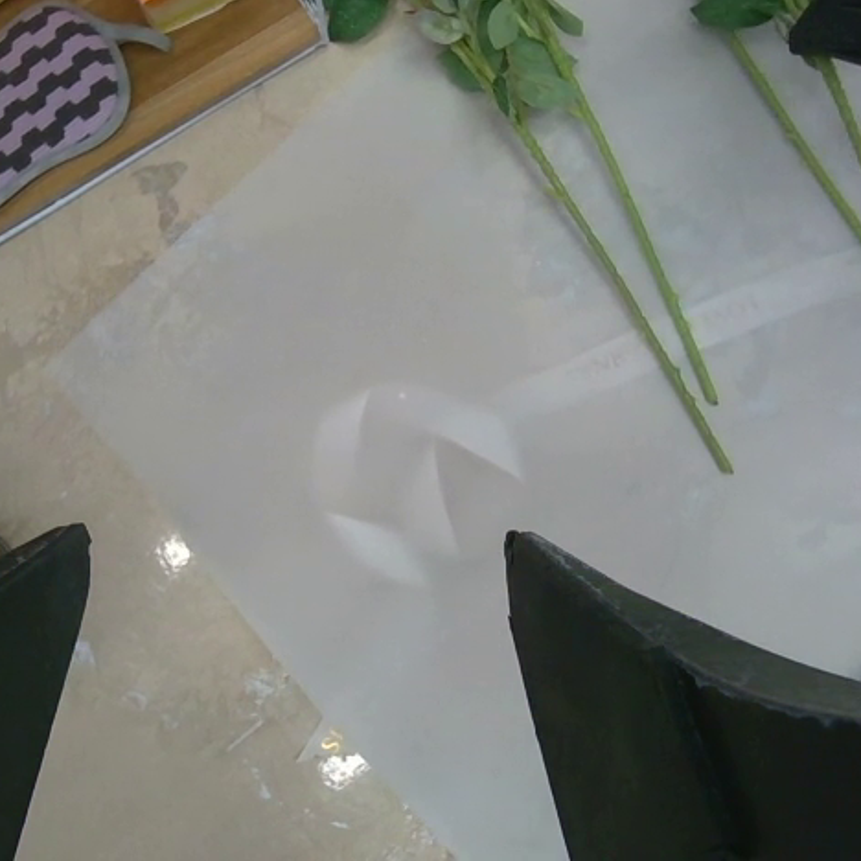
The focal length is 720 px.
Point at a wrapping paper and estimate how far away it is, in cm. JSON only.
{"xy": [381, 368], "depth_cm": 41.0}
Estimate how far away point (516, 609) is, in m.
0.140
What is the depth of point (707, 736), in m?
0.070
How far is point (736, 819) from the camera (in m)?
0.066
